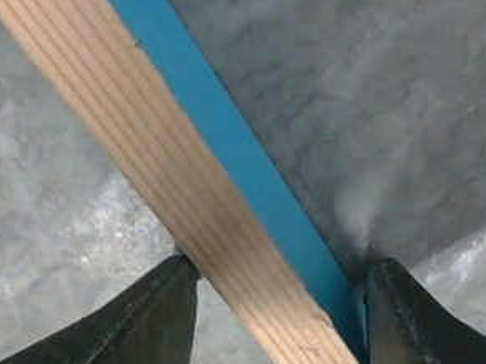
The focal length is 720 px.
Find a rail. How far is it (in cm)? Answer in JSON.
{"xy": [74, 19], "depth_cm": 10.9}
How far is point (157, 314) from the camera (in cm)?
11.1
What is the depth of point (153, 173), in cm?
12.8
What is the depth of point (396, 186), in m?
0.14
